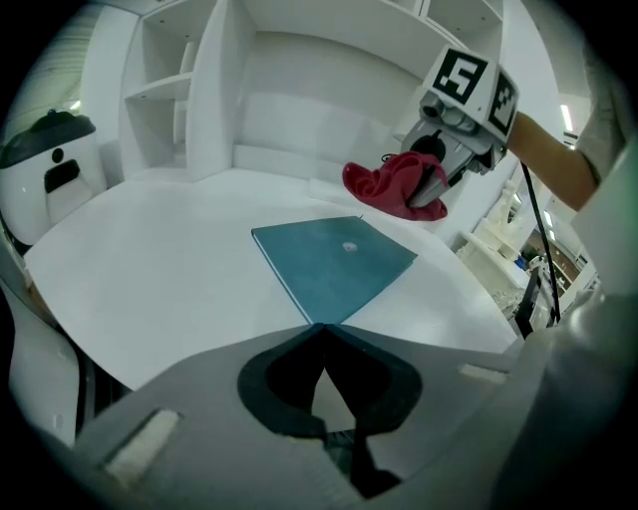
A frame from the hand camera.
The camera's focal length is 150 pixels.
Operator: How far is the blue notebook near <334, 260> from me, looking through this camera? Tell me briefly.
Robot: The distance between the lens and the blue notebook near <334, 260> is 173 millimetres.
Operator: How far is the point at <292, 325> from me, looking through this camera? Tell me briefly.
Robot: The distance between the lens and the point at <292, 325> is 109 millimetres.
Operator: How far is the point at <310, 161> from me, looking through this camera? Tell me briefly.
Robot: The distance between the lens and the point at <310, 161> is 476 millimetres.
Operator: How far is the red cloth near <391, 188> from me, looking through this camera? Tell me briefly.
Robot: The distance between the lens and the red cloth near <391, 188> is 140 millimetres.
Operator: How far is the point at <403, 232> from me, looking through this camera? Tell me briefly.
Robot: The distance between the lens and the point at <403, 232> is 333 millimetres.
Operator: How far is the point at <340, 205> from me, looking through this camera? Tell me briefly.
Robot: The distance between the lens and the point at <340, 205> is 359 millimetres.
